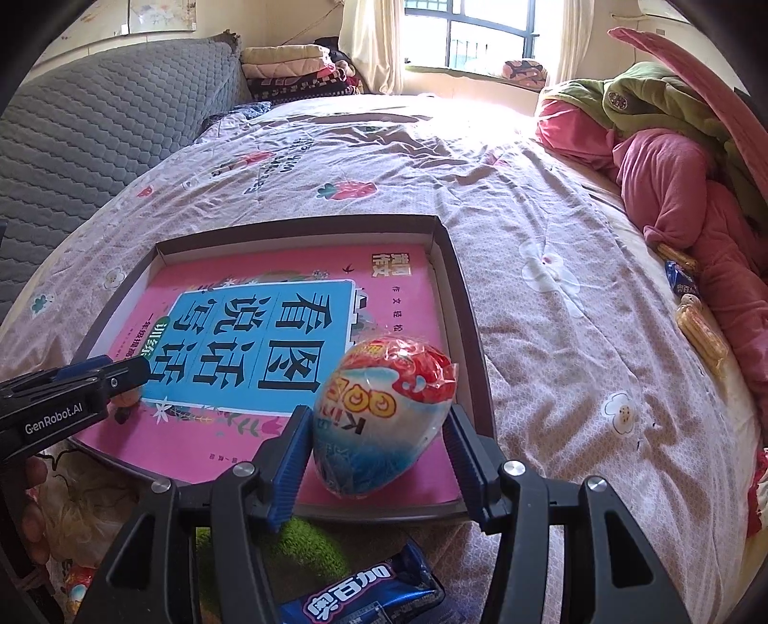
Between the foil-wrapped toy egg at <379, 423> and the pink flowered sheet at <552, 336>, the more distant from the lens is the pink flowered sheet.
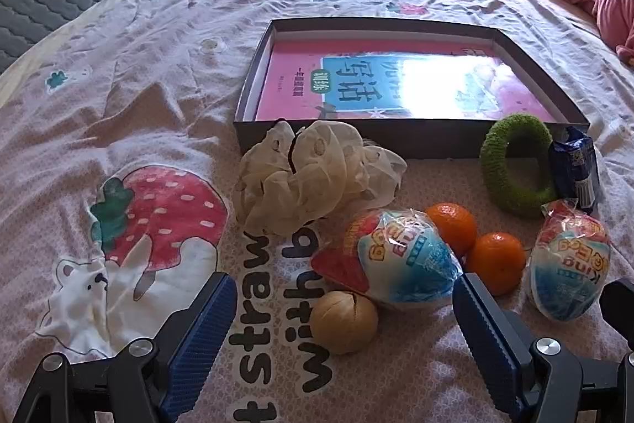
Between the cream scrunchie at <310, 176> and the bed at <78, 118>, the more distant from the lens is the bed.
